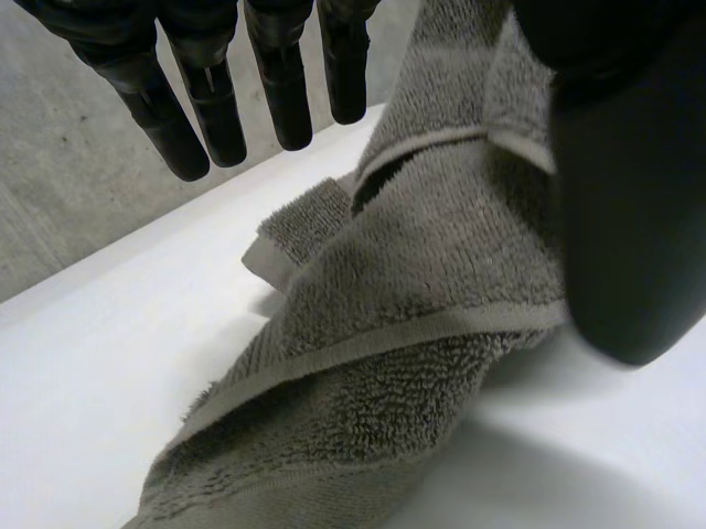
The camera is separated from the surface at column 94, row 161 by 61.3 centimetres.
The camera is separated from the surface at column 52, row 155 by 58.0 centimetres.
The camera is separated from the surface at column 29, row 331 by 46.7 centimetres.
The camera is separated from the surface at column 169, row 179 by 68.5 centimetres.
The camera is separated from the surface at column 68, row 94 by 58.3 centimetres.
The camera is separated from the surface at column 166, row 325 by 38.3 centimetres.
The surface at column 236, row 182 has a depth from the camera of 72.3 centimetres.
